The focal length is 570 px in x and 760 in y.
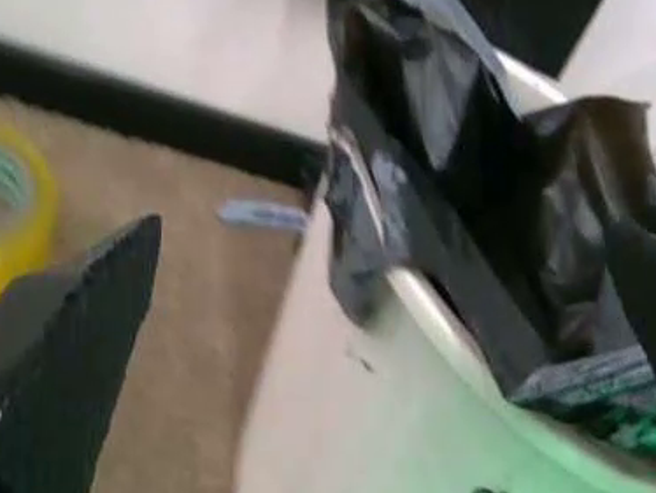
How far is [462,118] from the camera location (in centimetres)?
33.5

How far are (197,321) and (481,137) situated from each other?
0.29m

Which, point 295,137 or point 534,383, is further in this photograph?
point 295,137

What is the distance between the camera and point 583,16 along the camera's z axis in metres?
0.57

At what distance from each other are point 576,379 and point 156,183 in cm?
47.8

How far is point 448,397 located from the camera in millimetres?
241

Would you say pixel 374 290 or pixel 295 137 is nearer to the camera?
pixel 374 290

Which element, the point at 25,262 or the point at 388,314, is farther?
the point at 25,262

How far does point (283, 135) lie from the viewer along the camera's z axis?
2.135ft

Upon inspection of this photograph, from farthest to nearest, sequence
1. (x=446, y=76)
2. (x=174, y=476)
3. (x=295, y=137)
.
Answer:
(x=295, y=137) > (x=174, y=476) > (x=446, y=76)

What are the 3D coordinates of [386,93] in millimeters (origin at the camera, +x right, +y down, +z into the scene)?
(33, -64, 316)

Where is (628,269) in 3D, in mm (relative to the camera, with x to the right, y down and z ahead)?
(63, 4, 116)

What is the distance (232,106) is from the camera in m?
0.62

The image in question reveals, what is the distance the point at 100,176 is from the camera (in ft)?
1.86

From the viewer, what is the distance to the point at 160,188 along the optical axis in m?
0.59

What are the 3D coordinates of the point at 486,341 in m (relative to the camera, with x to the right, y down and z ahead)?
(0.061, 0.027, 0.215)

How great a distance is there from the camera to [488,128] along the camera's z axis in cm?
35.8

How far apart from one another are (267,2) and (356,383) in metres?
0.37

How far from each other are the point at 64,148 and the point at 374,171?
430 millimetres

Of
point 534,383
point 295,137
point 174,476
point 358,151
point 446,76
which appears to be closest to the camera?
point 534,383

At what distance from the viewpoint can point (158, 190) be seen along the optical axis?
59.1 centimetres

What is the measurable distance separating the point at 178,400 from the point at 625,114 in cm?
37.1

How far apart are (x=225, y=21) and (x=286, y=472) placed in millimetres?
355
